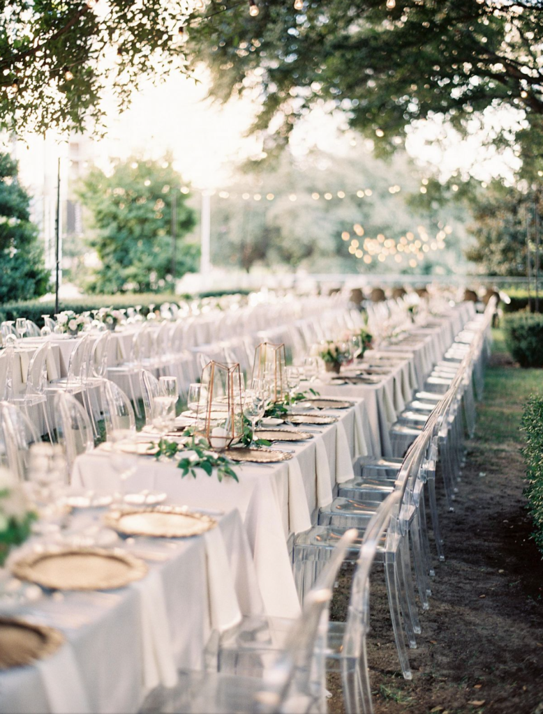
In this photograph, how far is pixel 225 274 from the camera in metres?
36.0

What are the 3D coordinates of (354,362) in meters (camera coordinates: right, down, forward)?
(0.72, 0.05, 7.10)

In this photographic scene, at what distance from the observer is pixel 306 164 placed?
119 ft

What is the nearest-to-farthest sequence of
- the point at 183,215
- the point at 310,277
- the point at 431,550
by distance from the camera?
the point at 431,550, the point at 183,215, the point at 310,277

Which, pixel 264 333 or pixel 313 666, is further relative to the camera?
pixel 264 333

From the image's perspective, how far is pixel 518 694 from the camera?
3375 millimetres

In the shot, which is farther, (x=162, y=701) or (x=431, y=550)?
(x=431, y=550)

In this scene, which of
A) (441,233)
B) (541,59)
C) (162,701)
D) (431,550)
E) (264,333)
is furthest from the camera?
(441,233)

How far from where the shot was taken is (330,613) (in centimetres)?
411

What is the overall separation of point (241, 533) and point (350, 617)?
58 centimetres

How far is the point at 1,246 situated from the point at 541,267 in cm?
1682

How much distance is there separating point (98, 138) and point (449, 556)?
5.23m

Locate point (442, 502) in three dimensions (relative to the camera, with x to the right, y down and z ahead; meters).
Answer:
(1.31, 1.11, 6.20)

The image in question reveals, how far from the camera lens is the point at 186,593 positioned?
2477mm

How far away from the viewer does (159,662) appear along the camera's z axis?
2289mm

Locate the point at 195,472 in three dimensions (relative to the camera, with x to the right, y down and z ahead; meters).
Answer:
(-0.31, 0.47, 3.33)

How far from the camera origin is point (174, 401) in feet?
12.2

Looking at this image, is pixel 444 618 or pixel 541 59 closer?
pixel 444 618

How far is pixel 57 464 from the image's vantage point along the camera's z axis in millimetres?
2518

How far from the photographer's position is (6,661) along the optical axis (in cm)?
180

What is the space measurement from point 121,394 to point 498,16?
304 inches

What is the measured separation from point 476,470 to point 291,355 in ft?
24.7

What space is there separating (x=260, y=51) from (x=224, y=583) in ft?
32.1
